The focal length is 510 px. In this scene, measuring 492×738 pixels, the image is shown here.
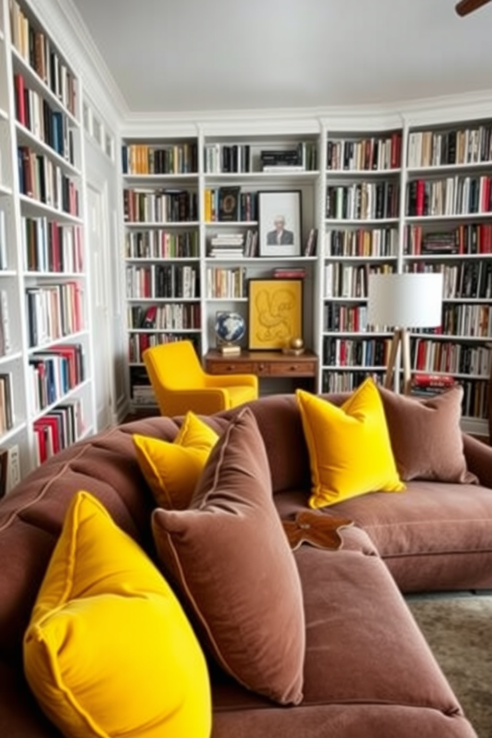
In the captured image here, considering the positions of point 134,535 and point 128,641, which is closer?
point 128,641

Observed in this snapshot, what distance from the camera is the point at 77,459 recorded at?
135cm

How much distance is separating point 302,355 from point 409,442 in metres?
2.26

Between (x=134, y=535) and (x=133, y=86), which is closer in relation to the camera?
(x=134, y=535)

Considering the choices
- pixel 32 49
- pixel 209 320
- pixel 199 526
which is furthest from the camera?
pixel 209 320

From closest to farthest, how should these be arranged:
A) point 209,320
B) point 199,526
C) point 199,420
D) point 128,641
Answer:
point 128,641 < point 199,526 < point 199,420 < point 209,320

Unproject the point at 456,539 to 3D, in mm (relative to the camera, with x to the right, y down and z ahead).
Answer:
(746, 607, 1820)

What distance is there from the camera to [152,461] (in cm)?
131

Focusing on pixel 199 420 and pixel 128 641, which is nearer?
pixel 128 641

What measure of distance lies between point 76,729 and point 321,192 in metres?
4.15

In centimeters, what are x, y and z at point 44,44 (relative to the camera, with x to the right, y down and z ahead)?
(-102, -164, 258)

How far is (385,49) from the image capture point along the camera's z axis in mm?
3115

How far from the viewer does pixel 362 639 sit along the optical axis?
1.13 m

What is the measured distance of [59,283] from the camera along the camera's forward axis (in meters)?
3.11

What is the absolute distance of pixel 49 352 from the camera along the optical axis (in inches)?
117

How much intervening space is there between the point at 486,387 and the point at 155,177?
10.8ft

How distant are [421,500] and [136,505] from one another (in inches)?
44.9

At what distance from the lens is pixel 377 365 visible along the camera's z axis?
4.45 meters

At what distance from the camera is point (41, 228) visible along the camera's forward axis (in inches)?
103

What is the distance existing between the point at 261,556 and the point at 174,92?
3731 mm

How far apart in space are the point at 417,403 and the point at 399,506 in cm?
50

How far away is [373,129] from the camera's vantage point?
416cm

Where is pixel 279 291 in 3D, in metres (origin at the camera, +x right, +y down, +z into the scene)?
(0.30, -0.69, 4.56)
